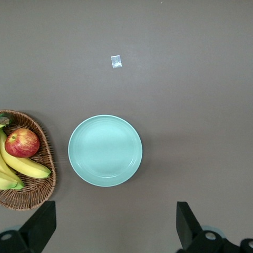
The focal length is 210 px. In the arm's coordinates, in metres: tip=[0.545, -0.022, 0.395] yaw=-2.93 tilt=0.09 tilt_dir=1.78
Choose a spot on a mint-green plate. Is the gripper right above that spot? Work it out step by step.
Mint-green plate: pixel (105, 151)
Where the gripper would land: (125, 125)
Offset right in the image ≈ -0.059 m
Offset up in the image ≈ -0.072 m
Image right, in the arm's axes = (cos(yaw), sin(yaw)) = (cos(-2.93), sin(-2.93)) = (-0.978, -0.210)
Image up, in the arm's axes = (-sin(yaw), cos(yaw)) = (0.210, -0.978)
Move = offset right × image right + offset up × image up = -0.059 × (-0.978, -0.210) + (-0.072) × (0.210, -0.978) = (0.043, 0.083) m
New position = tip + move = (0.545, -0.022) + (0.043, 0.083) = (0.588, 0.061) m
Length of the move = √(0.043² + 0.083²) = 0.093 m
Lined up (within 0.02 m)? 0.093 ≥ 0.02, so no
